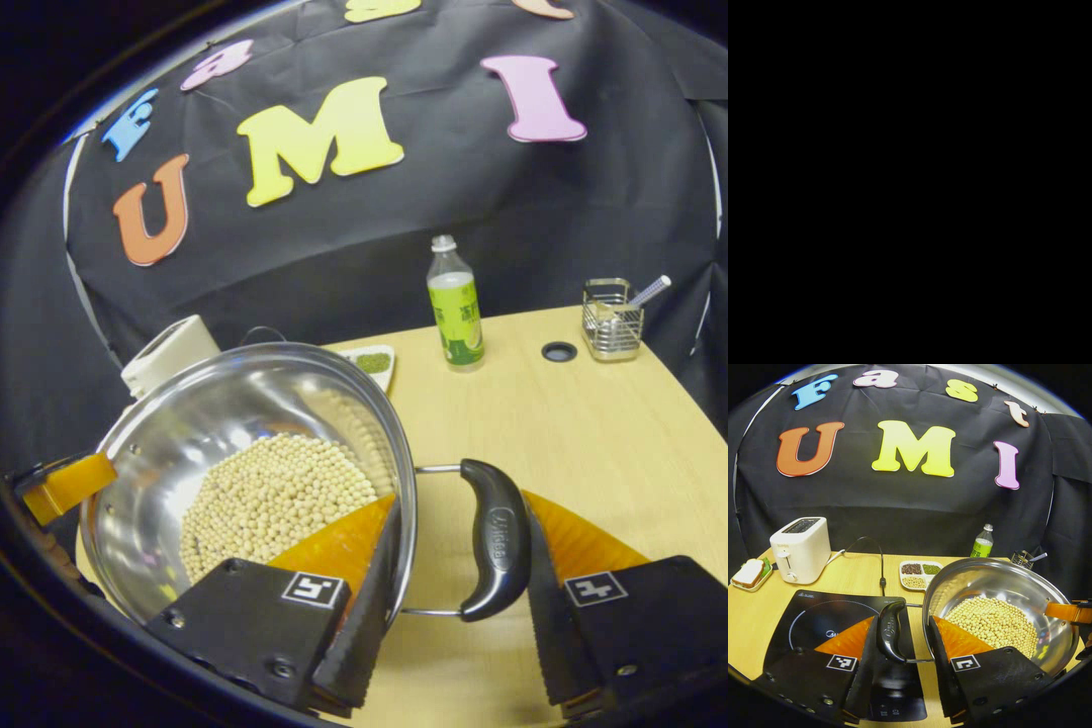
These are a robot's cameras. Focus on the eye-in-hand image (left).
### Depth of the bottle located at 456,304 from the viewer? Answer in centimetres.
40.1 centimetres.

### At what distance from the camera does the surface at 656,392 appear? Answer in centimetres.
28.1 centimetres.

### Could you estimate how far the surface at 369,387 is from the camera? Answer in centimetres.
18.4 centimetres.

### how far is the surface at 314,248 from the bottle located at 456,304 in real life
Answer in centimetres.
41.5 centimetres.

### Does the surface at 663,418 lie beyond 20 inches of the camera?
Nope.

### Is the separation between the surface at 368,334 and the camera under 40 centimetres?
Nope.

